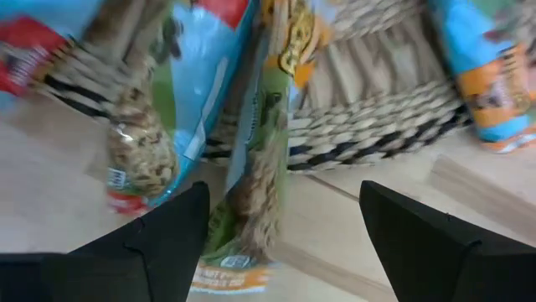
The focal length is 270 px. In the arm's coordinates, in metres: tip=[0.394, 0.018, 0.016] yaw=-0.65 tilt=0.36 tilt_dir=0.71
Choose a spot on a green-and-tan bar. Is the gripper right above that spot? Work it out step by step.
Green-and-tan bar: at (250, 209)
Going straight down, the gripper lands at: (284, 186)
Gap right in the image ~ -0.018 m
Gap up in the image ~ -0.003 m
Image right, in the arm's axes = (cos(yaw), sin(yaw)) = (cos(-0.65), sin(-0.65)) = (0.796, -0.605)
Image up, in the arm's axes = (-sin(yaw), cos(yaw)) = (0.605, 0.796)
Move = gap right * image right + gap up * image up = -0.018 * (0.796, -0.605) + (-0.003) * (0.605, 0.796) = (-0.016, 0.009) m
New position = tip + move = (0.394, 0.018) + (-0.016, 0.009) = (0.378, 0.027) m
Length of the move = sqrt((-0.016)**2 + 0.009**2) = 0.018 m
Lined up (within 0.02 m)? 0.018 < 0.02, so yes
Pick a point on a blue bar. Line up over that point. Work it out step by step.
Blue bar: at (167, 100)
Going straight down, the gripper lands at: (284, 186)
Gap right in the image ~ -0.049 m
Gap up in the image ~ 0.037 m
Image right, in the arm's axes = (cos(yaw), sin(yaw)) = (cos(-0.65), sin(-0.65)) = (0.796, -0.605)
Image up, in the arm's axes = (-sin(yaw), cos(yaw)) = (0.605, 0.796)
Move = gap right * image right + gap up * image up = -0.049 * (0.796, -0.605) + 0.037 * (0.605, 0.796) = (-0.017, 0.059) m
New position = tip + move = (0.394, 0.018) + (-0.017, 0.059) = (0.377, 0.077) m
Length of the move = sqrt((-0.017)**2 + 0.059**2) = 0.061 m
Lined up before the move (within 0.02 m)? 0.061 >= 0.02, so no
